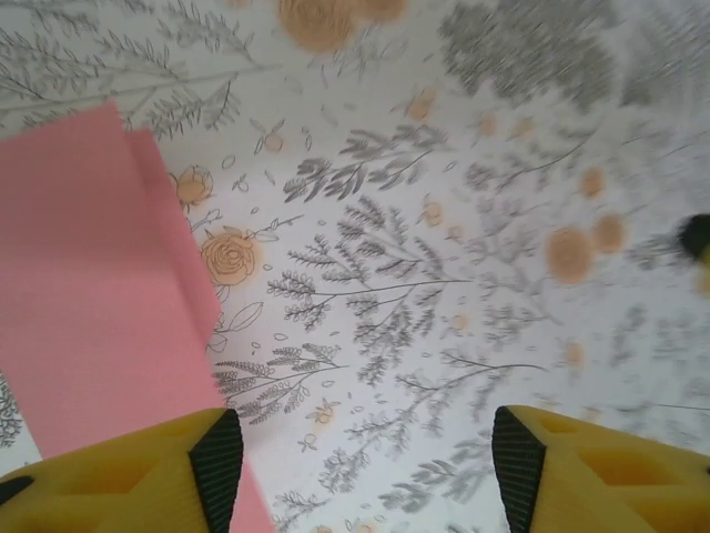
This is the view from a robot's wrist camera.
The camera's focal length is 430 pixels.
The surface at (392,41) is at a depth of 0.251 m.
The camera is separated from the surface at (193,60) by 0.215 m.
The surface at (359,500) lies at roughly 0.241 m from the camera.
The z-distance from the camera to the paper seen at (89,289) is 0.183 m.
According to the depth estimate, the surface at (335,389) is 0.237 m from the camera.
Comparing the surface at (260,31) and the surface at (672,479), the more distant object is the surface at (260,31).
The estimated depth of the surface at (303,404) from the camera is 0.231 m.
